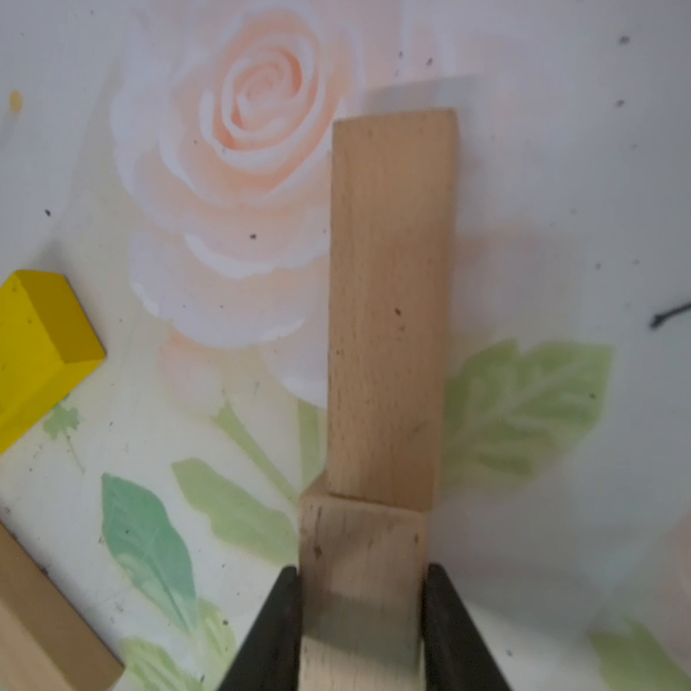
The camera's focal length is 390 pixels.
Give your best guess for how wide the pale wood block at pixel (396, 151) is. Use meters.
0.025 m
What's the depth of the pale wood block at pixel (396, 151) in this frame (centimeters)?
7.8 cm
